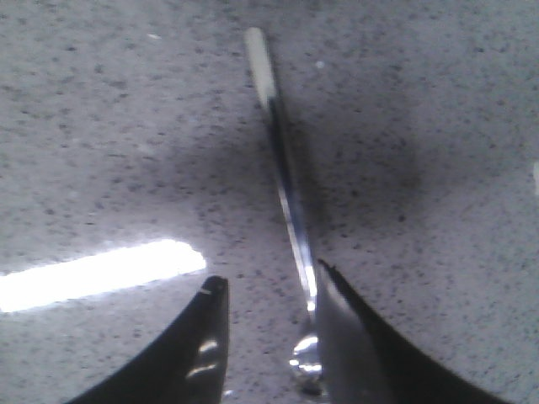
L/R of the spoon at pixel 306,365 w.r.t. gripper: Right.
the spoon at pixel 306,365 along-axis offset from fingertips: 2.5 in.
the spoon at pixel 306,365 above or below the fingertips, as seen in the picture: Below.
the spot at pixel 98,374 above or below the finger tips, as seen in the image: Below.
